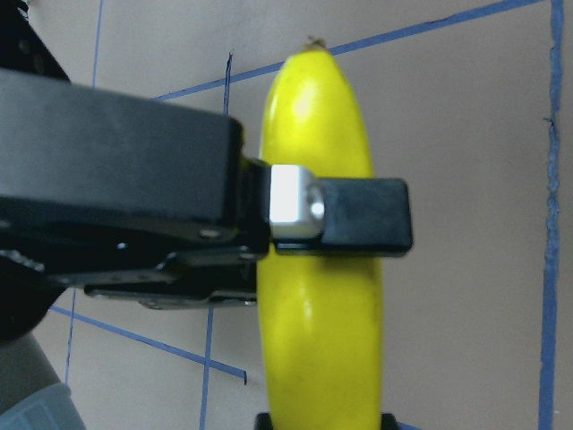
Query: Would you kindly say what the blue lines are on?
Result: The blue lines are on the pale greyish surface.
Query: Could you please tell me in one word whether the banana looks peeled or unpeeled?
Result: Unpeeled
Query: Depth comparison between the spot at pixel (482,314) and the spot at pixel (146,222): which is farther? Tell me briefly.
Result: The spot at pixel (482,314) lies farther out.
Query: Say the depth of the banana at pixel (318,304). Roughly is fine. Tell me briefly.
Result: Roughly 12 cm from the viewpoint.
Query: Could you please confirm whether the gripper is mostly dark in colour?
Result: Yes, it is mostly dark.
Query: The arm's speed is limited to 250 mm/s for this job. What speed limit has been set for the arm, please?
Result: 250 mm/s
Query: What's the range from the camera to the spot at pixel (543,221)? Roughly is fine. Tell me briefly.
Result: Maybe 34 cm.
